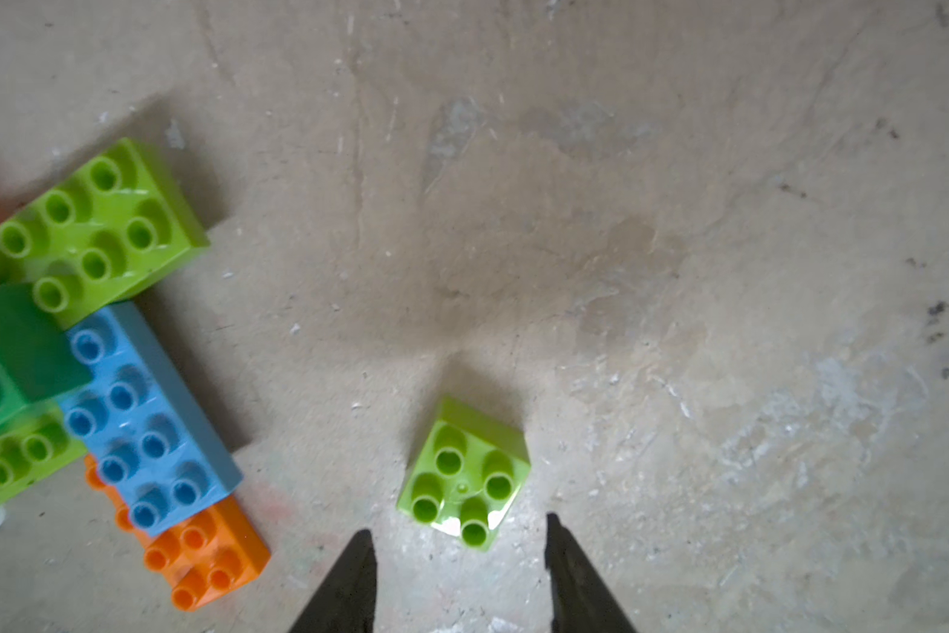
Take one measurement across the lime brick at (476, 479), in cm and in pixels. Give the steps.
Real size ≈ 3.0 cm
Opposite edges: (420, 452), (515, 498)
Size in pixels = √((515 − 420)² + (498 − 452)²) = 106 px
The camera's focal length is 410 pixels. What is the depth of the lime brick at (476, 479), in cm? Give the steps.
Depth = focal length × real size ÷ size in pixels = 410 × 3.0 ÷ 106 = 11.6 cm
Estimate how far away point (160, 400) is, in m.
0.124
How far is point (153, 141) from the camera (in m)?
0.129
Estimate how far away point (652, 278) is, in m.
0.130
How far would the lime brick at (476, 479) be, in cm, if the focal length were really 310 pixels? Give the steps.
Depth = focal length × real size ÷ size in pixels = 310 × 3.0 ÷ 106 = 8.8 cm
